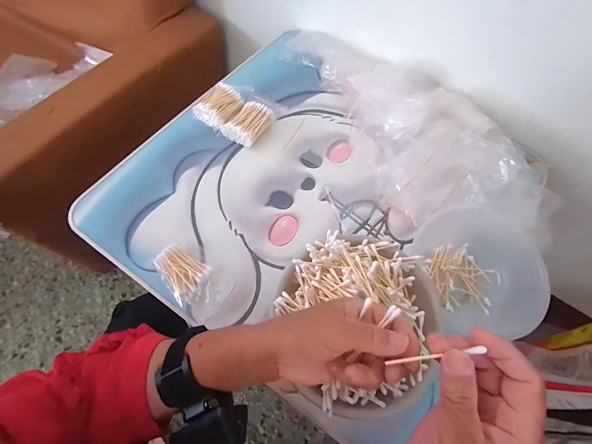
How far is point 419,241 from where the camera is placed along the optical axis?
444mm

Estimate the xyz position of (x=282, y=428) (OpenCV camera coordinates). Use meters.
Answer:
(-0.034, 0.533, 0.775)

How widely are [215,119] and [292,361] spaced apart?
401 millimetres

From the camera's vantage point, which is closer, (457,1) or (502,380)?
(502,380)

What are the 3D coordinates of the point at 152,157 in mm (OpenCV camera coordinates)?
(-231, -104, 485)

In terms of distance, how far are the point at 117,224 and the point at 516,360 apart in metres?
0.469

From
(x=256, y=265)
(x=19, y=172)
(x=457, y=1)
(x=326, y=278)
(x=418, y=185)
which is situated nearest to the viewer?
(x=326, y=278)

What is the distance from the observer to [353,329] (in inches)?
8.96

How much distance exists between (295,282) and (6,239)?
1.012 m

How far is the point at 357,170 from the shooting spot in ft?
1.591

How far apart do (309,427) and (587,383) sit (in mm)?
595

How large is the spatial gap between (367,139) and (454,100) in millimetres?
199

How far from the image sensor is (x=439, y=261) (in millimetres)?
430

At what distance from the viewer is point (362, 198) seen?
468 mm

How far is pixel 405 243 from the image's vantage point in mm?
447

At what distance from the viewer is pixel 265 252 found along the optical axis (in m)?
0.426

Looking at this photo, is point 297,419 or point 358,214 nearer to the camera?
point 358,214

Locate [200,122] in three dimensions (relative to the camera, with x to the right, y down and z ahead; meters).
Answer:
(-0.160, -0.166, 0.502)

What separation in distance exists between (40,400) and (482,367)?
34.5cm

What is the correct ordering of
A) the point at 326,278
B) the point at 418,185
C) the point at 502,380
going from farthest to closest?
1. the point at 418,185
2. the point at 326,278
3. the point at 502,380

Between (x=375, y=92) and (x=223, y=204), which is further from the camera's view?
(x=375, y=92)

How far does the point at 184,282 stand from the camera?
38.7 cm

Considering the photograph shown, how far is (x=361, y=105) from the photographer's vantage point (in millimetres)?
532
